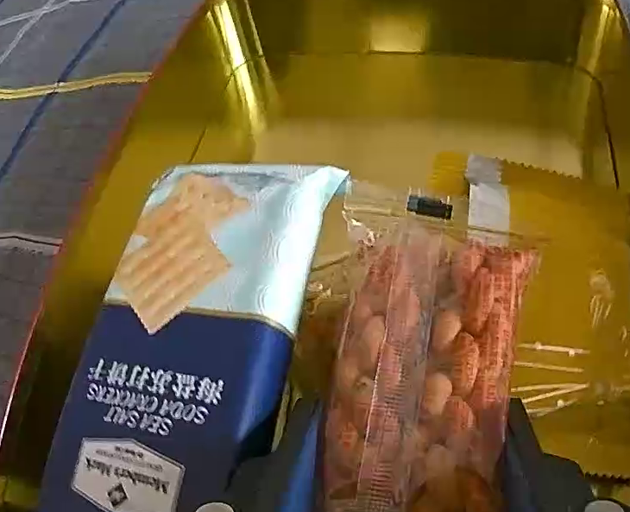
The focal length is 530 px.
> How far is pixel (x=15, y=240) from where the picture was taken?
Roughly 23.0 centimeters.
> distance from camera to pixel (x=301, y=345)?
About 13.2 centimeters.
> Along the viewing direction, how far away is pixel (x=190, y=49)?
It's about 20.6 centimeters away.
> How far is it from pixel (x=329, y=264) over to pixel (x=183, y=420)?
About 5.5 centimeters, straight-line.
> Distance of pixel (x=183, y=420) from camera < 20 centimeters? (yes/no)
Yes
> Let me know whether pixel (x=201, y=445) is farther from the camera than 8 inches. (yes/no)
No
